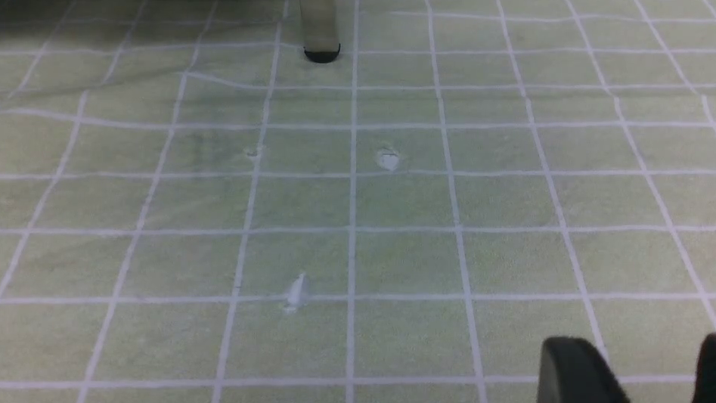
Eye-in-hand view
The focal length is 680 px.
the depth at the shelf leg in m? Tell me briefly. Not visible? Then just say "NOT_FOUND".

0.362 m or so.

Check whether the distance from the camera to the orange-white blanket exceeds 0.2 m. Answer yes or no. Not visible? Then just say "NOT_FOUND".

NOT_FOUND

